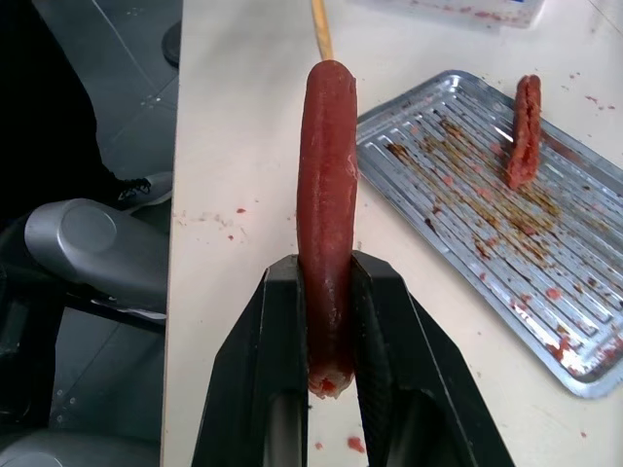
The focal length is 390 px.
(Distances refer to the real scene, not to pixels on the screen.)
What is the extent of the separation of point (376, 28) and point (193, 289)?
296mm

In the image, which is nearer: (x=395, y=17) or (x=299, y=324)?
(x=299, y=324)

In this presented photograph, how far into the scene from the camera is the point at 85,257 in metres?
0.390

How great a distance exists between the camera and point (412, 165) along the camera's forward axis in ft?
0.888

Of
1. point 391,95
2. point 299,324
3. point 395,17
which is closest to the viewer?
point 299,324

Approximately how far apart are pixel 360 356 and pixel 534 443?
17.1 cm

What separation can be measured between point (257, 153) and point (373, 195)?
0.094m

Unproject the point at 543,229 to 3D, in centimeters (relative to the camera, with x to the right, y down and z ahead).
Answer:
(15.3, -0.4, 24.2)

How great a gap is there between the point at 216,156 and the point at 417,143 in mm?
151

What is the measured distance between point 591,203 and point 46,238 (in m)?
0.465

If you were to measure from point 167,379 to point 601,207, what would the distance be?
11.36 inches

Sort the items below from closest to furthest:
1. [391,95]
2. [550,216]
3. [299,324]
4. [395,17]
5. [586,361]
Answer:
[299,324]
[586,361]
[550,216]
[391,95]
[395,17]

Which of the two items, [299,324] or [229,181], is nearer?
[299,324]

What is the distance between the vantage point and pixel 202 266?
248 millimetres

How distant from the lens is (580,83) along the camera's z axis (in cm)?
31.1

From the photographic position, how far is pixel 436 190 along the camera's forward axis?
0.853ft

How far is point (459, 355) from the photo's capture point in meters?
0.065

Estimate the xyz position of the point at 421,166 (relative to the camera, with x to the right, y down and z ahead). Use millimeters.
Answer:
(82, -48, 270)

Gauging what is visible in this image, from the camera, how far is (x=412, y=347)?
6.3 centimetres

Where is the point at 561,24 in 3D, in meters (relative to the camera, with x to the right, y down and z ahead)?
(0.239, -0.196, 0.350)

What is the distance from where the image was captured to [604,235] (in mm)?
237

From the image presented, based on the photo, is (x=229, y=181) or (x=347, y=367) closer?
(x=347, y=367)

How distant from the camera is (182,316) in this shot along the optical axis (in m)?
0.230
